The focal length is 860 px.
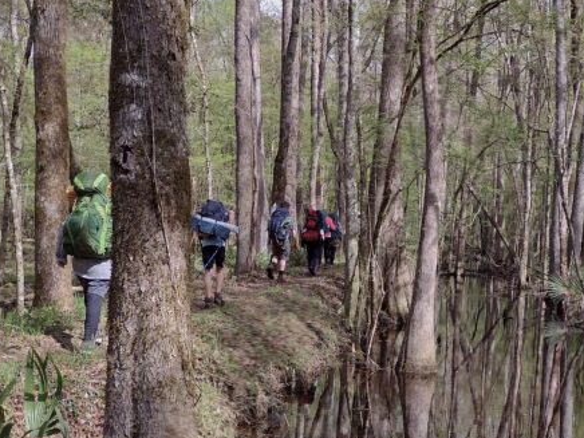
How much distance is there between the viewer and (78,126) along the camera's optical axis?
21637mm

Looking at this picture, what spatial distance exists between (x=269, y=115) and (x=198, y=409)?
23908mm

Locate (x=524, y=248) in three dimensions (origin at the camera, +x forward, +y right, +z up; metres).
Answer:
(24.48, 6.73, -0.85)

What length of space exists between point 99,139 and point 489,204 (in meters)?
16.8

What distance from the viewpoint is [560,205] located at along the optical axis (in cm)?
2004

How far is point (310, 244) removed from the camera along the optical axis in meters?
18.4

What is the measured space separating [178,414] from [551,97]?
23.1m

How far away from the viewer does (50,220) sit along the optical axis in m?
9.49

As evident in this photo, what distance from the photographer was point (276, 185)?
18.4 meters

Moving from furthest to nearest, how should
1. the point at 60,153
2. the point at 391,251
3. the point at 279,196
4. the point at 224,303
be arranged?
1. the point at 279,196
2. the point at 391,251
3. the point at 224,303
4. the point at 60,153

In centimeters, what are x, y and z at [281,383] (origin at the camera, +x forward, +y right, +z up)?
(1057, -12, -204)

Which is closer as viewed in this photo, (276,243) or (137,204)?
(137,204)

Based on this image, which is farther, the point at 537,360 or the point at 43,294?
the point at 537,360

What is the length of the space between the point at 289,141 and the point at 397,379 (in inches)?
288

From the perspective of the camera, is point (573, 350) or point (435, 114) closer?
point (435, 114)

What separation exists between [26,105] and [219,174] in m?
11.2

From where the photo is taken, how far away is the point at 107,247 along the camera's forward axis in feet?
25.7

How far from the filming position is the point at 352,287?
46.6ft

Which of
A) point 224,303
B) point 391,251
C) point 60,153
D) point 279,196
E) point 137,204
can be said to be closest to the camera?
point 137,204

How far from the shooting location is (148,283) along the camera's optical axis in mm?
4898

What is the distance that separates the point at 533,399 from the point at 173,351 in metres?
8.28

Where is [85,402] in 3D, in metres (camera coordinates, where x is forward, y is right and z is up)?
(7.04, -1.66, -1.49)

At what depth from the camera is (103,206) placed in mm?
7798
